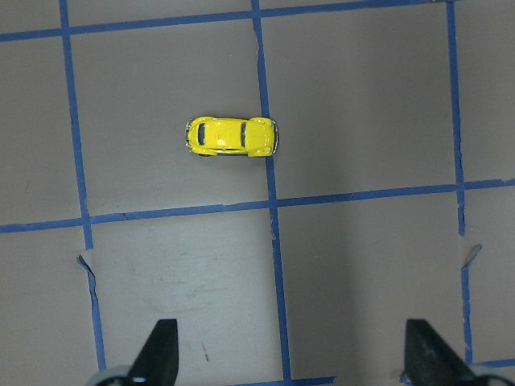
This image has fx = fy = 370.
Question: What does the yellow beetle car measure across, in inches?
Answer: 1.7 inches

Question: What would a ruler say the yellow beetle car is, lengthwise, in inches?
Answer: 4.5 inches

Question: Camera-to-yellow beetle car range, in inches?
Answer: 17.7 inches

